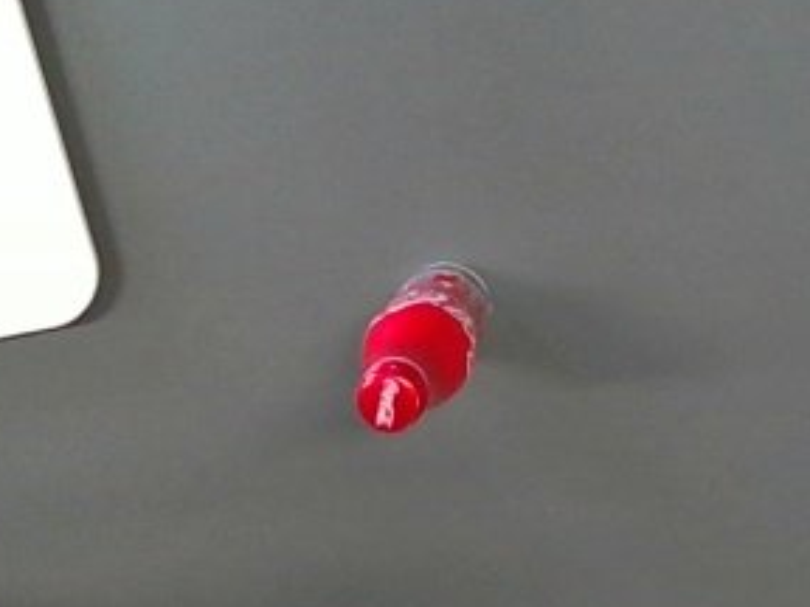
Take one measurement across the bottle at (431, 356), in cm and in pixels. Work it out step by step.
Actual size ≈ 5.2 cm
Edges: (381, 314), (463, 383)
Apparent size = √((463 − 381)² + (383 − 314)²) = 107 px
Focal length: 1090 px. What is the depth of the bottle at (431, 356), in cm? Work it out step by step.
Depth = focal length × actual size ÷ apparent size = 1090 × 5.2 ÷ 107 = 53.0 cm
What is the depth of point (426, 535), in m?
0.652
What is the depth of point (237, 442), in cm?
63.7
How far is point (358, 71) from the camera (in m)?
0.585
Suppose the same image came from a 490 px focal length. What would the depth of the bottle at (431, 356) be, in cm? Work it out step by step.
Depth = focal length × actual size ÷ apparent size = 490 × 5.2 ÷ 107 = 23.8 cm
